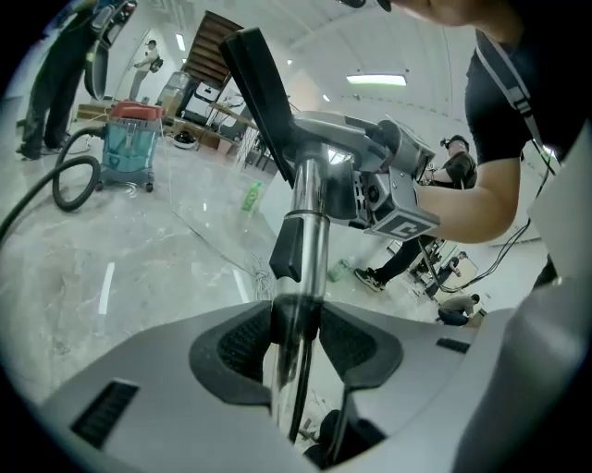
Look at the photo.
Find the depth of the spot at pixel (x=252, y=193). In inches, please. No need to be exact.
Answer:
~38 in
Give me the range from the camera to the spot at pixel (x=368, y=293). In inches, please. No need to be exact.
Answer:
~40 in
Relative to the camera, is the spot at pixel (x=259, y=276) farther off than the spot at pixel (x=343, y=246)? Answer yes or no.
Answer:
No
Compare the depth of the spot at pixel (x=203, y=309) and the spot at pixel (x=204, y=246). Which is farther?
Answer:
The spot at pixel (x=204, y=246)
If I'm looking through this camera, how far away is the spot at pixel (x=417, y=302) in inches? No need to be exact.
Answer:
~64 in
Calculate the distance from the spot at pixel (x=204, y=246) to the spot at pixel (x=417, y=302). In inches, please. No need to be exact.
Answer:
~107 in
